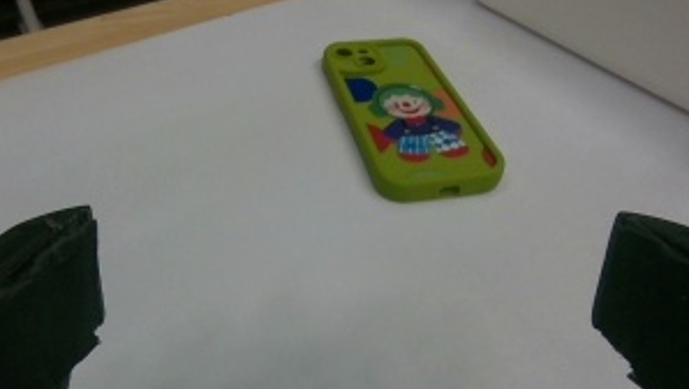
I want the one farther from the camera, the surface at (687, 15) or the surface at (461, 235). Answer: the surface at (687, 15)
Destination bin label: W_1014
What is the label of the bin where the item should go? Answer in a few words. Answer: Bin W_1014
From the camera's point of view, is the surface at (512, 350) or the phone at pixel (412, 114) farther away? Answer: the phone at pixel (412, 114)
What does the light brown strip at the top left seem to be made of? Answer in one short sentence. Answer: It seems to be made of wood.
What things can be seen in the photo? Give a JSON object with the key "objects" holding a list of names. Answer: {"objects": ["green phone case with a clown on it", "white surface", "two dark gripper fingers"]}
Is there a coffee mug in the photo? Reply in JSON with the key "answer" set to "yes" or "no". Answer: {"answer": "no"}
